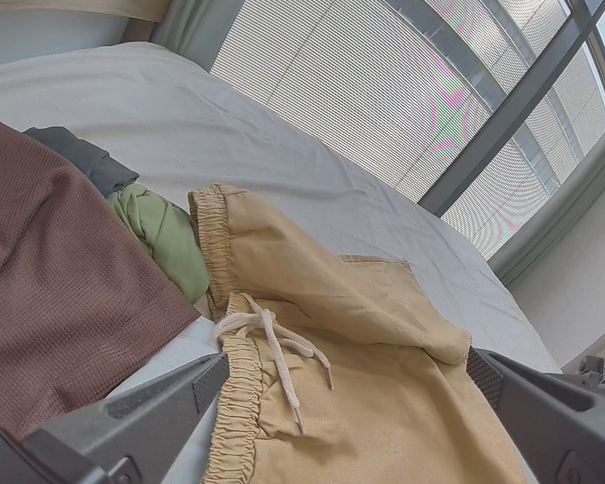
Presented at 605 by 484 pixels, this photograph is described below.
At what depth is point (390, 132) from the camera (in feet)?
3.79

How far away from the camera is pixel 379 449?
0.20 m

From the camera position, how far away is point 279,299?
237mm

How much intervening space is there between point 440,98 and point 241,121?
1.02 metres

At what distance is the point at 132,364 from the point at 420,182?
1.49 meters

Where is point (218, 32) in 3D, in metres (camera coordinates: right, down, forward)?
(-0.345, -0.772, 0.778)

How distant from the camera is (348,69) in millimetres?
972

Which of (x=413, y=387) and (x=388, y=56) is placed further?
(x=388, y=56)

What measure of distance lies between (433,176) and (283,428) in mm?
1483

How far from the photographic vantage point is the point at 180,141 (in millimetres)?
402

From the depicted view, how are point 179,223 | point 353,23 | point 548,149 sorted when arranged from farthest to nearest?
1. point 548,149
2. point 353,23
3. point 179,223

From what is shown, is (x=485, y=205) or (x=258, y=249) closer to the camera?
(x=258, y=249)

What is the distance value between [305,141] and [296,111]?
31.0 centimetres

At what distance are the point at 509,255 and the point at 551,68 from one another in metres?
1.24

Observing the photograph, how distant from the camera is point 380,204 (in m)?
0.81

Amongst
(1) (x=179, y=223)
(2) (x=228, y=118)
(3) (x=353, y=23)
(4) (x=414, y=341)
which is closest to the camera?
(1) (x=179, y=223)

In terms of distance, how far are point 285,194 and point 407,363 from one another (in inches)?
13.69

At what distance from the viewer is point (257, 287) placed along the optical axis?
23.0 cm

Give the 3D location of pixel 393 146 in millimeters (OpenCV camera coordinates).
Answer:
(461, -492, 1203)

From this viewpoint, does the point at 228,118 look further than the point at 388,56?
No

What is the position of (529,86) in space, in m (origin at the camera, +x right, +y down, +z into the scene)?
(1.211, -0.852, 0.908)

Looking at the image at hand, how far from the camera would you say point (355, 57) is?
3.085 feet

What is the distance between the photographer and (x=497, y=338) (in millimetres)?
538
